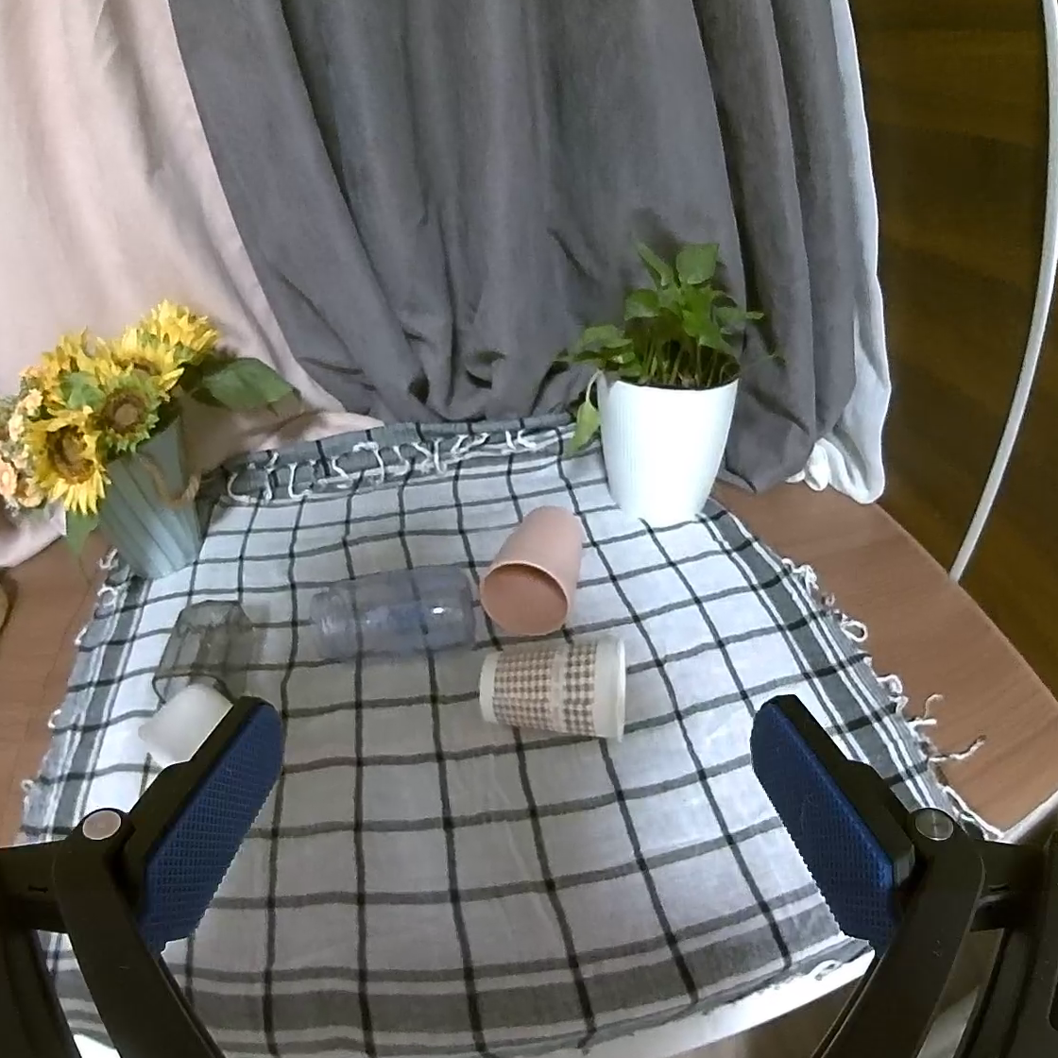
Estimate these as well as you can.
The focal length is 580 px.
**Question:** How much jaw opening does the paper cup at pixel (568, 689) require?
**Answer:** 5.5cm

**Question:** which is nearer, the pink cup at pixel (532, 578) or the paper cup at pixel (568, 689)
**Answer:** the paper cup

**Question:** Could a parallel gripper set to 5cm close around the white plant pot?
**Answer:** nope

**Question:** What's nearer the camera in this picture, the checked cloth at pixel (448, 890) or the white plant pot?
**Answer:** the checked cloth

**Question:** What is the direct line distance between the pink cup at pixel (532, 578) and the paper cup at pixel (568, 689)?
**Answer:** 13.9cm

